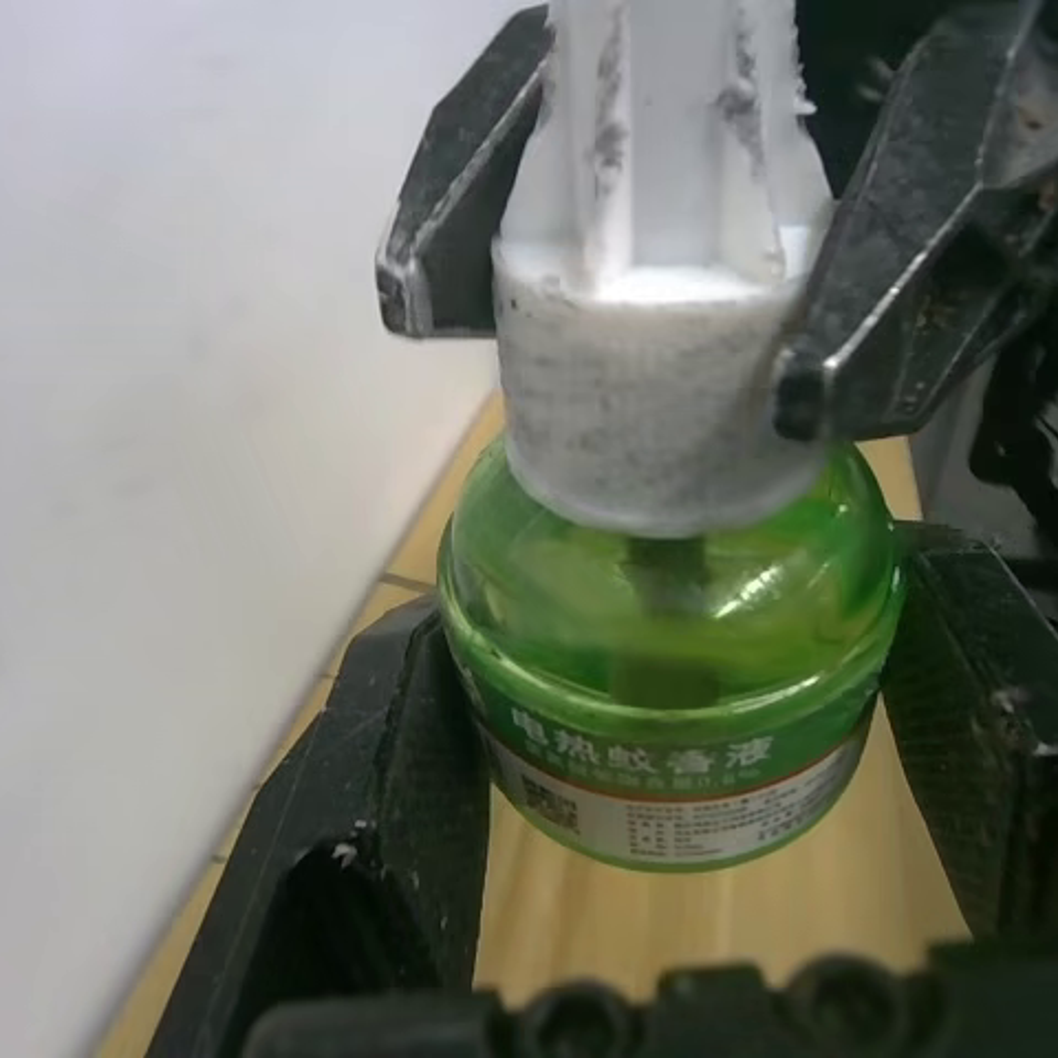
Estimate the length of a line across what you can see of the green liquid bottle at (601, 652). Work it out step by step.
Actual size ≈ 3.7 cm
Edges: (449, 647), (883, 663)
Apparent size = √((883 − 449)² + (663 − 647)²) = 434 px
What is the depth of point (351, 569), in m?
0.40
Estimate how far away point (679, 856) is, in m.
0.07
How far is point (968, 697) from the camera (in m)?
0.07
